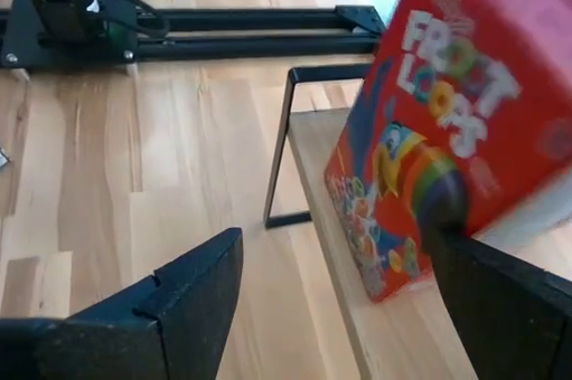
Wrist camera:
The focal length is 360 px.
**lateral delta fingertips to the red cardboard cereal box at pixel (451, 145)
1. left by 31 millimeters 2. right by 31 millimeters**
2

